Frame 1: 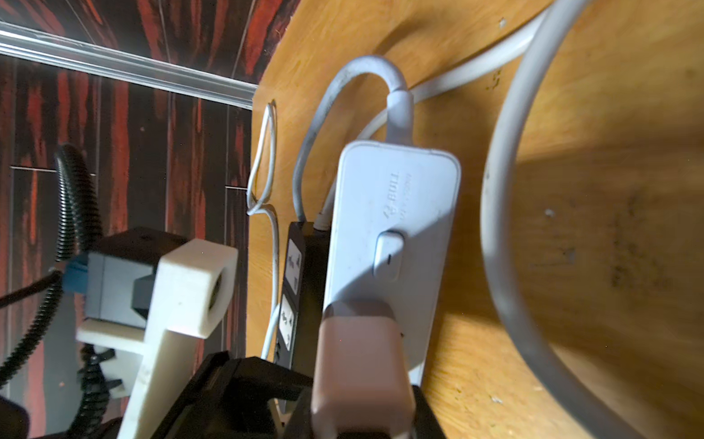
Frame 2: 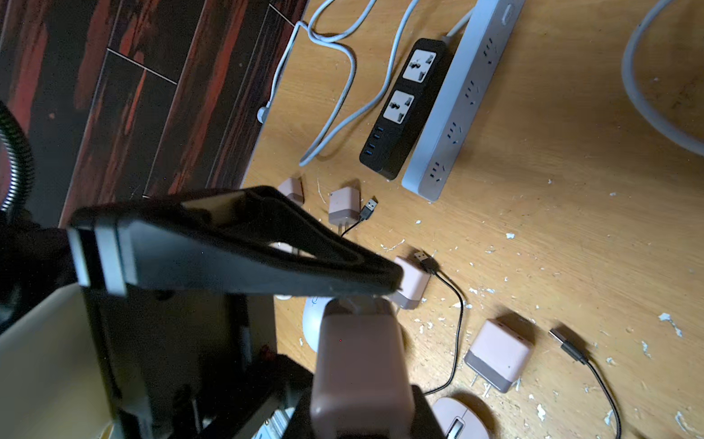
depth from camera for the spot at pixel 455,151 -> I'd estimate 0.340 m.
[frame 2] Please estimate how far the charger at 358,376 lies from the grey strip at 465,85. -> Straight line: 0.311 m.
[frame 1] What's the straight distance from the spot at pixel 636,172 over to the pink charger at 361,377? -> My estimate is 0.087 m.
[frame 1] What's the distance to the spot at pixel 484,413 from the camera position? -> Somewhere near 0.115 m.
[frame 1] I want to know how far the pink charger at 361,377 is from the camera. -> The pink charger at 361,377 sits about 0.075 m away.
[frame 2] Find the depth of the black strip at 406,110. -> Depth: 0.370 m.
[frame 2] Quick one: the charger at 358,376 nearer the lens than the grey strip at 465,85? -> Yes.
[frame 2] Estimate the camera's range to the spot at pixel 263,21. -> I'd estimate 0.676 m.
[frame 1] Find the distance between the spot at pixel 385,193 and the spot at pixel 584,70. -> Looks like 0.068 m.
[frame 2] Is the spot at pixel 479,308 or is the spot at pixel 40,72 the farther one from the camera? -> The spot at pixel 40,72 sits farther back.
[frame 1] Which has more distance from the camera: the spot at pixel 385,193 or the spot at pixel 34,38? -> The more distant is the spot at pixel 34,38.
